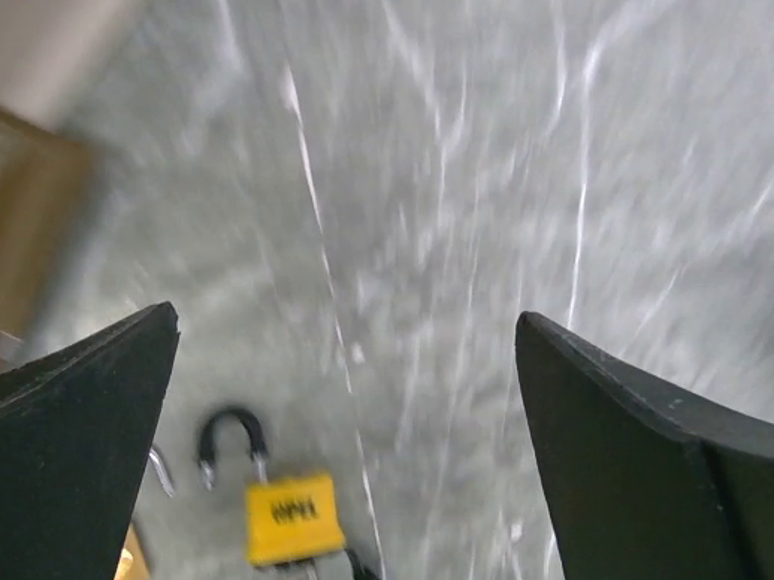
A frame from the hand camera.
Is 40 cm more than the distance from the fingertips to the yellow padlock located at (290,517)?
yes
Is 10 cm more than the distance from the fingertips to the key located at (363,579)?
no
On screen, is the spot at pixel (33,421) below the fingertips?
yes
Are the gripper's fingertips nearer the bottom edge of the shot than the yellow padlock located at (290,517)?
no
